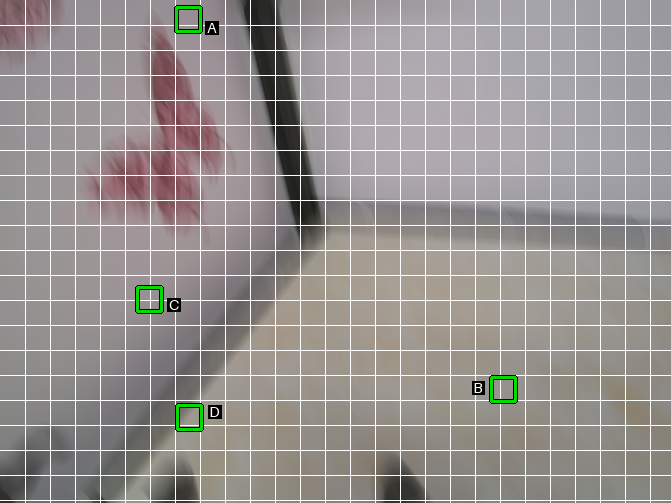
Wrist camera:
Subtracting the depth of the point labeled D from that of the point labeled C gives 50 mm.
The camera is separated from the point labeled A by 381 mm.
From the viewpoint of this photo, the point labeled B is 291 mm away.
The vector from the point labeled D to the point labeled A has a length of 354 mm.
